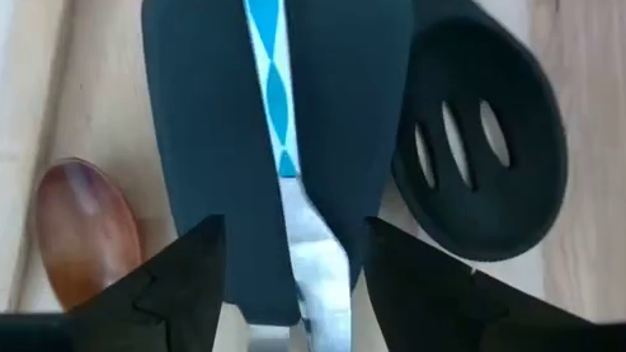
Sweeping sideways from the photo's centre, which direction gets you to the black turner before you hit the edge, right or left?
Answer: left
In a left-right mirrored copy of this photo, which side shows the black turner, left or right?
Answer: right
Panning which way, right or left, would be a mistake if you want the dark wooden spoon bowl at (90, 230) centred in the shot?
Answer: right
